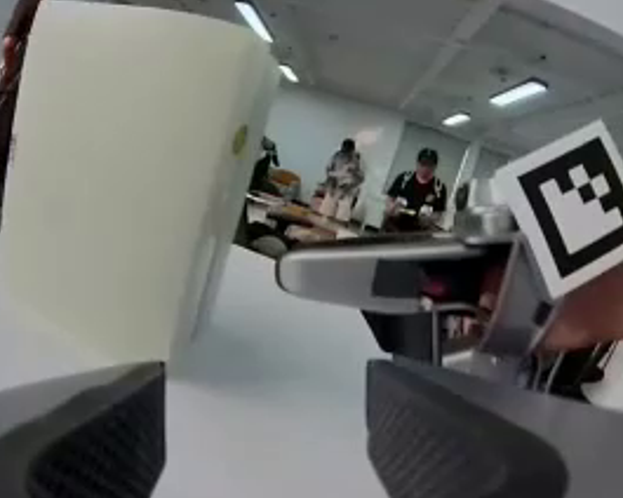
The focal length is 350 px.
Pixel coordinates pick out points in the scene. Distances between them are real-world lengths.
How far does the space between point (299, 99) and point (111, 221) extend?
16.033ft

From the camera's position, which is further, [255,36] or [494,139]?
[494,139]

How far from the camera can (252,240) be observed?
138.7cm

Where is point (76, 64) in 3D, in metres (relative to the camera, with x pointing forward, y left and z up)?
(0.239, 0.204, 0.157)

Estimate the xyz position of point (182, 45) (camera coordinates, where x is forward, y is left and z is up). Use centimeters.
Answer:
(22.8, 9.7, 15.4)

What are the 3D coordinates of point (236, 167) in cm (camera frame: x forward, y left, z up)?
(29.5, 6.5, 7.0)

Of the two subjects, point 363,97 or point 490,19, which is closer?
point 490,19

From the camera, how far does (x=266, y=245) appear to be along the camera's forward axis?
1377mm

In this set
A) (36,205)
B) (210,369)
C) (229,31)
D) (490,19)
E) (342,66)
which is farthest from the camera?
(342,66)

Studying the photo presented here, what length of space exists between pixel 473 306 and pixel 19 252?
405 mm

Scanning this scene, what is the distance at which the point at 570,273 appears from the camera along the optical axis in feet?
0.475

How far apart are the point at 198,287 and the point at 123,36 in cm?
23.3

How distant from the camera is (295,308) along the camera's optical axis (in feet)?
1.857

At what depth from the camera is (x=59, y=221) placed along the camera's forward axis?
28.3 cm

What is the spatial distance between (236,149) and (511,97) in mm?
4155

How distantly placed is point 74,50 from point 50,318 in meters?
0.269

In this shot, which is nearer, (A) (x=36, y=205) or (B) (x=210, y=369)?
(A) (x=36, y=205)

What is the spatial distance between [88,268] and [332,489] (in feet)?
0.934

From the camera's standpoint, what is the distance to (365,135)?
4764 mm

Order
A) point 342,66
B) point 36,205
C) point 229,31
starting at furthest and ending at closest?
1. point 342,66
2. point 36,205
3. point 229,31

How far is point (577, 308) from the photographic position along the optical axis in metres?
0.163

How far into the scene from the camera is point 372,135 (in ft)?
15.608

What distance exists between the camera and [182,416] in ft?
0.934
